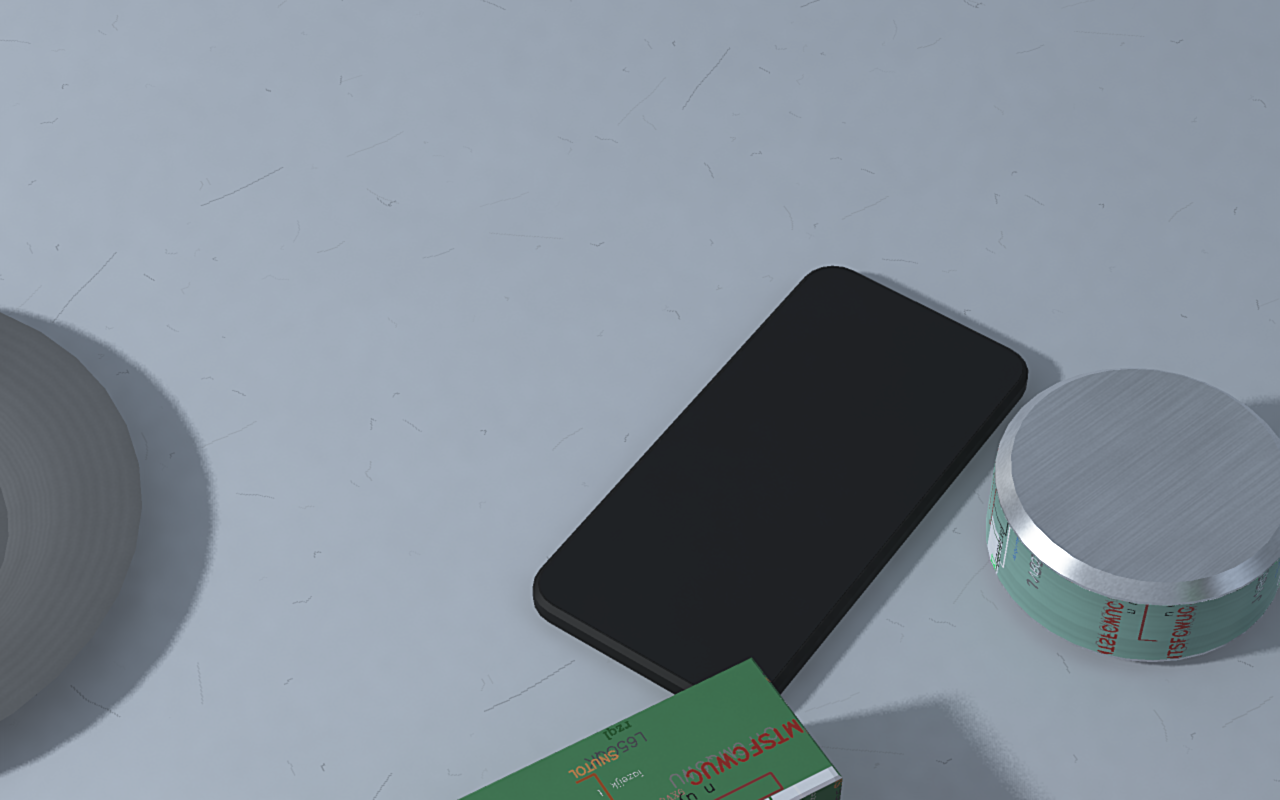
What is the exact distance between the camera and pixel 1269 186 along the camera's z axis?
965 millimetres

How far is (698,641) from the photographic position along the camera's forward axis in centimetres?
83.4

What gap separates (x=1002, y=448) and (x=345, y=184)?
23.9 cm

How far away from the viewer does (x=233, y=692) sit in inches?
32.73

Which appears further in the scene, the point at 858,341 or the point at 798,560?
the point at 858,341

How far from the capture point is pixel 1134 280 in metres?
0.937

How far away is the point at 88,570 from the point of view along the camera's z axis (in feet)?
2.764

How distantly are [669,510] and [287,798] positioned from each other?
0.139m

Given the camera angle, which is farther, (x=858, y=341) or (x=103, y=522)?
(x=858, y=341)

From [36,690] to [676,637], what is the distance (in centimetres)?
17.5

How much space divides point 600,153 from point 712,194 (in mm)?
40

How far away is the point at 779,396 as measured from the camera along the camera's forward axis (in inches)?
35.17

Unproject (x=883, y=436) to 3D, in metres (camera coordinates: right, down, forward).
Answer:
(0.071, 0.011, 0.884)

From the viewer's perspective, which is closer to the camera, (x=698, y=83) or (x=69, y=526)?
(x=69, y=526)

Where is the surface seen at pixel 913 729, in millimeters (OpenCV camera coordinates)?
(75, 90, 826)

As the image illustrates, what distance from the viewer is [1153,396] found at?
0.860m

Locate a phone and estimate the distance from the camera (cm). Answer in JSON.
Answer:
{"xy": [781, 486], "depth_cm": 87.1}

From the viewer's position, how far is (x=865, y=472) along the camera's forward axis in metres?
0.875
